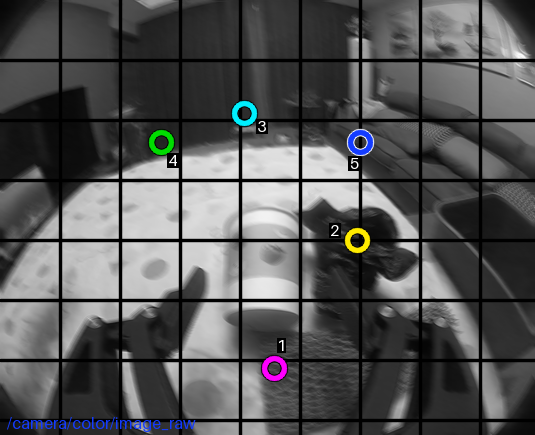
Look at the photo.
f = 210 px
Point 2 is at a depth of 14.5 centimeters.
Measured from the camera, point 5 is 167.7 centimeters away.
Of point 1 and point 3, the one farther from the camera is point 3.
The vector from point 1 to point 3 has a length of 315.1 centimeters.
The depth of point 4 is 285.4 centimeters.
